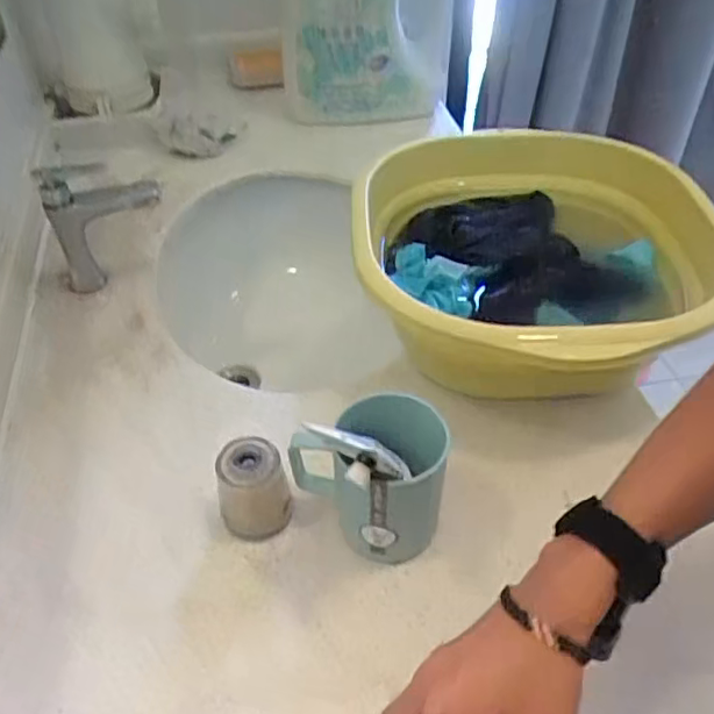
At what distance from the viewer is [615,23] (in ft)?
4.11

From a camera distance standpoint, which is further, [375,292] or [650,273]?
[650,273]

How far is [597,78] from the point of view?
144.8 centimetres

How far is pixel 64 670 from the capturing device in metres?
0.46

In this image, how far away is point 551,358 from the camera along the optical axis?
0.50 m

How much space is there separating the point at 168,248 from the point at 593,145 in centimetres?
51.9

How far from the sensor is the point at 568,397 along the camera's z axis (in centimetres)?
61.3

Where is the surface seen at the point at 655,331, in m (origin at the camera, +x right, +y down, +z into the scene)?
(0.222, -0.019, 0.511)

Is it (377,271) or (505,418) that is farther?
(505,418)

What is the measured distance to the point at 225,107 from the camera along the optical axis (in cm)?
104.1

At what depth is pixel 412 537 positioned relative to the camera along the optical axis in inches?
20.11

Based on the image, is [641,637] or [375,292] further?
[375,292]

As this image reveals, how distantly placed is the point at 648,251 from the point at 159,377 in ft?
1.59

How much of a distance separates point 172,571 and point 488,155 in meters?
0.52

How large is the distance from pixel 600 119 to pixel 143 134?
3.677 feet

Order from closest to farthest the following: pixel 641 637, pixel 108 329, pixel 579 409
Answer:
1. pixel 641 637
2. pixel 579 409
3. pixel 108 329

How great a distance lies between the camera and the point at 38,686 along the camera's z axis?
457 mm

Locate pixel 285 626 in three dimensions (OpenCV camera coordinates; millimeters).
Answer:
(-50, 189, 481)

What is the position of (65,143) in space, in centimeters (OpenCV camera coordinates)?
(-40.1, -29.4, 94.5)

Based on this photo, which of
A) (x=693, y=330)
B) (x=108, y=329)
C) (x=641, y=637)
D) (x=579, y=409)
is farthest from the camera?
(x=108, y=329)

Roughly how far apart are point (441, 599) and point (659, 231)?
514 millimetres

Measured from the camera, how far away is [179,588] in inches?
19.72

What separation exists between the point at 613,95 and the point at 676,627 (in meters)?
1.38
